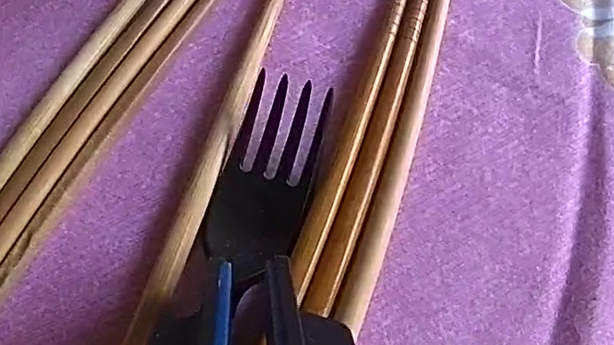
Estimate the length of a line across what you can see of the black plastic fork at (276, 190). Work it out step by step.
Actual size ≈ 2.5 cm
Edges: (220, 172), (309, 201)
Size in pixels = √((309 - 220)² + (201 - 172)²) = 94 px
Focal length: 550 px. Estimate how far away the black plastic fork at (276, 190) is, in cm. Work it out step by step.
Distance = focal length · actual size / size in pixels = 550 · 2.5 / 94 = 14.6 cm
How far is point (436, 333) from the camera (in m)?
0.129
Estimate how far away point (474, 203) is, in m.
0.140
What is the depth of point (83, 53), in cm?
17.0
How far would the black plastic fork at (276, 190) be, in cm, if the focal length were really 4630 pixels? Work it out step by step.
Distance = focal length · actual size / size in pixels = 4630 · 2.5 / 94 = 123.1 cm
